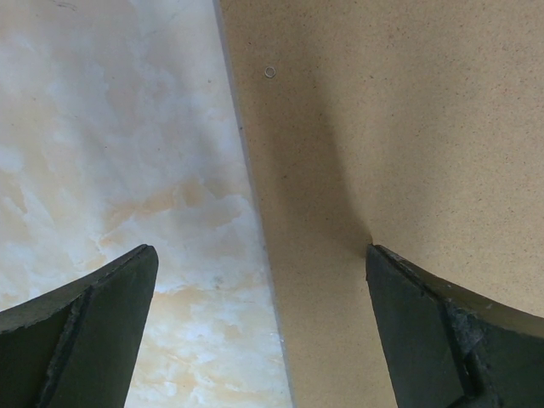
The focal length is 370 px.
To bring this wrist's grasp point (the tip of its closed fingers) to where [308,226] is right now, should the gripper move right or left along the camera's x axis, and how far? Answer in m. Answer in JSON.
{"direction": "right", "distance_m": 0.020}

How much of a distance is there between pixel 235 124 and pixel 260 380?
0.14m

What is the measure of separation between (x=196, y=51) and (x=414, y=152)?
86mm

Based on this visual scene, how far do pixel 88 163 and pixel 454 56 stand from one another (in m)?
0.14

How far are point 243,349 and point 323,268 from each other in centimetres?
6.8

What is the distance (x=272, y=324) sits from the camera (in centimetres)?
18.0

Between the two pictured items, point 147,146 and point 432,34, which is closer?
point 432,34

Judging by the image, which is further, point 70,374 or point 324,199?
point 324,199

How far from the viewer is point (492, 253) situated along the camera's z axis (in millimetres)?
148

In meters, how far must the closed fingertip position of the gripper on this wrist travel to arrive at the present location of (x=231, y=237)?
0.02

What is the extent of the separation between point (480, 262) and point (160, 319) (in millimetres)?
152

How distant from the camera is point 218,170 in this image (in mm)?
148

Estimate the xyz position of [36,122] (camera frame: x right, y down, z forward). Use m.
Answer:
(-0.098, -0.034, 0.148)

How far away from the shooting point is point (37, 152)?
0.506 feet

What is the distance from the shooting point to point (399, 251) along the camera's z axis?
0.15 m

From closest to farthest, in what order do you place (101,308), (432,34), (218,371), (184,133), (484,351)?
(484,351) → (101,308) → (432,34) → (184,133) → (218,371)

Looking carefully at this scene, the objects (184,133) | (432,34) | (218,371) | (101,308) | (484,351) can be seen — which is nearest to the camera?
(484,351)

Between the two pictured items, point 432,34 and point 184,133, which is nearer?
point 432,34

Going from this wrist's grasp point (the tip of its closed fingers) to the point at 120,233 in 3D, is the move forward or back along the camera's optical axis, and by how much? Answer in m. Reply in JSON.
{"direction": "forward", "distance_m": 0.019}

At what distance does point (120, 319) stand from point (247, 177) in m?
0.07

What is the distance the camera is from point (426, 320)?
96 mm

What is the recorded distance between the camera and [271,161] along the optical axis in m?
0.14

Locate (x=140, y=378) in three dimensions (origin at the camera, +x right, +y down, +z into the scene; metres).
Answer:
(-0.077, 0.103, 0.212)

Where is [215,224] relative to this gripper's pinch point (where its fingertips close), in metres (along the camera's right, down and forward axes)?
(-0.020, -0.010, 0.010)

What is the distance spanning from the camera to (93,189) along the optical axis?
15.9 centimetres

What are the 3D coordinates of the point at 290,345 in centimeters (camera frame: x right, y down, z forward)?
(0.9, 7.1, 18.4)

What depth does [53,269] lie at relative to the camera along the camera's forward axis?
0.18 m
